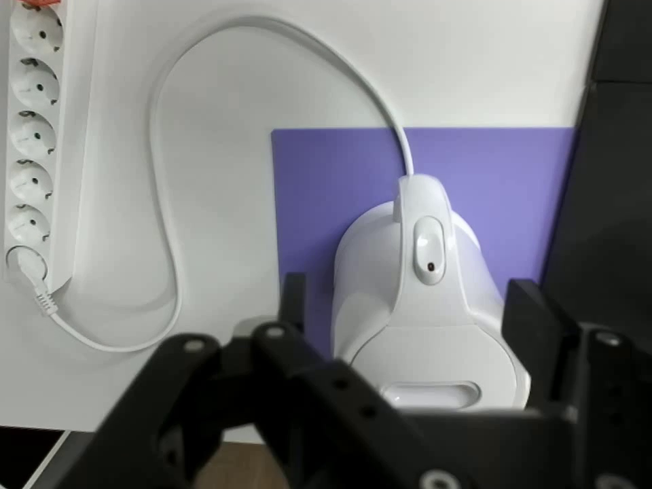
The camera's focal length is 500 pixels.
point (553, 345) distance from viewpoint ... 13.4 centimetres
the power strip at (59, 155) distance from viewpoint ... 41.4 centimetres
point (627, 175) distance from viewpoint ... 41.8 centimetres
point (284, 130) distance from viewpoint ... 42.9 centimetres
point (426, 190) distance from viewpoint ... 31.0 centimetres
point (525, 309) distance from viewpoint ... 15.3 centimetres
